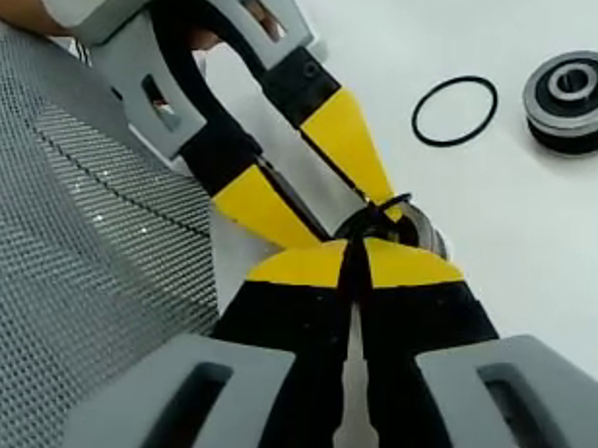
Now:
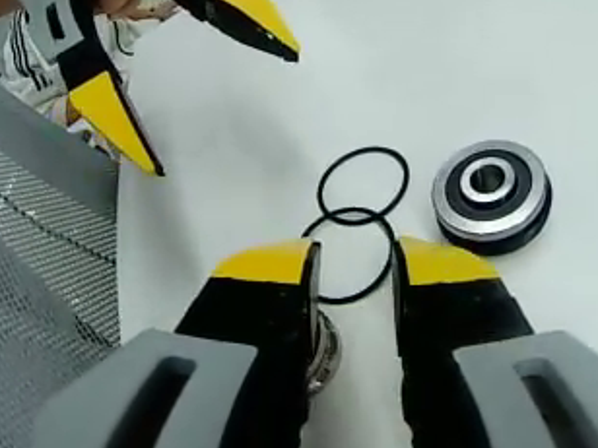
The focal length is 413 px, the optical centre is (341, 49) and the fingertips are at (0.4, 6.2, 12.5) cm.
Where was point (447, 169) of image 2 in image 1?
[534, 80]
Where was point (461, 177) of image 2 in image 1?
[548, 82]
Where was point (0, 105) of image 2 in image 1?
[83, 85]
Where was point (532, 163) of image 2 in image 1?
out of view
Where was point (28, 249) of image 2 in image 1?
[110, 214]
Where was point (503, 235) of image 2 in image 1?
[589, 130]
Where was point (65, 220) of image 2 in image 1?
[151, 188]
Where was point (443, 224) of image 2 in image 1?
[535, 124]
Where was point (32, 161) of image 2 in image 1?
[115, 135]
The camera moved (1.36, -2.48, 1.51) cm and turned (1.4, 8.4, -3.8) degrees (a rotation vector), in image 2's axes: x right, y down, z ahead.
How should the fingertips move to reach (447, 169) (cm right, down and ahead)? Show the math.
Match in image 1: (534, 80)
Lens distortion: noticeable, but triangulation still works here
With the camera's turn undone = (534, 80) rotated by (-1.4, -8.4, 3.8) degrees = (462, 98)
Parallax in y = 98 − 169 = -71 px
Pixels from centre = 98 − 49 = 49 px
Depth = (focal length × move down − pixels from centre × move ahead) / parallax = (413 × (-2.48) − 49 × 1.51) / (-71) = (-1024.24 − 73.99) / (-71) = -1098.23 / (-71) = 15.5 cm
Right of the camera ≈ 4.2 cm
Down from the camera ≈ 4.7 cm
From the fingertips = (right, down, depth) − fingertips = (4.2, 4.7, 15.5) − (0.4, 6.2, 12.5) = (3.8, -1.5, 3.0) cm
Would the fingertips close on that exact spot? no
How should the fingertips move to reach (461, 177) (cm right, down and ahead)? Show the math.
Match in image 1: (548, 82)
Lens distortion: noticeable, but triangulation still works here
With the camera's turn undone = (548, 82) rotated by (-1.4, -8.4, 3.8) degrees = (475, 101)
Parallax in y = 101 − 177 = -76 px
Pixels from centre = 101 − 49 = 52 px
Depth = (focal length × move down − pixels from centre × move ahead) / parallax = (413 × (-2.48) − 52 × 1.51) / (-76) = (-1024.24 − 78.52) / (-76) = -1102.76 / (-76) = 14.5 cm
Right of the camera ≈ 4.5 cm
Down from the camera ≈ 4.8 cm
From the fingertips = (right, down, depth) − fingertips = (4.5, 4.8, 14.5) − (0.4, 6.2, 12.5) = (4.1, -1.4, 2.0) cm
Would the fingertips close on that exact spot? no
